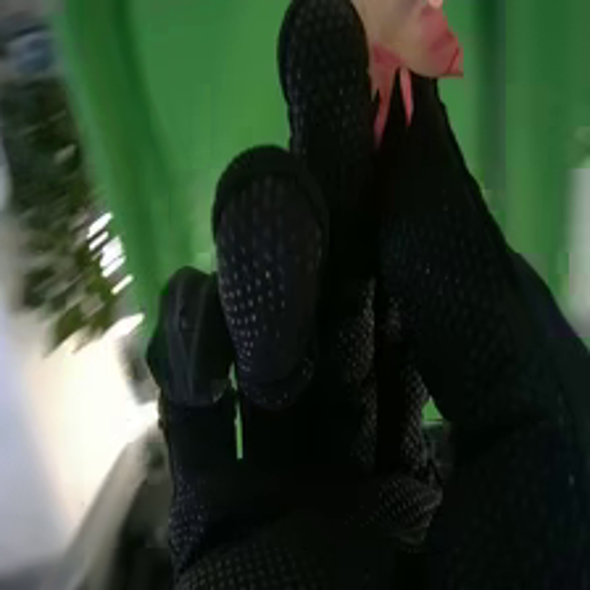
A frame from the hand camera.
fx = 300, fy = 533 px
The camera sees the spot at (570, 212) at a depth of 115 centimeters.
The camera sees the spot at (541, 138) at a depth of 110 centimeters.
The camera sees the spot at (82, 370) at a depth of 268 centimeters.
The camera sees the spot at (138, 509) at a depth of 288 centimeters.
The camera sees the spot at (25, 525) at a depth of 257 centimeters.
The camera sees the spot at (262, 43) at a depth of 111 centimeters.
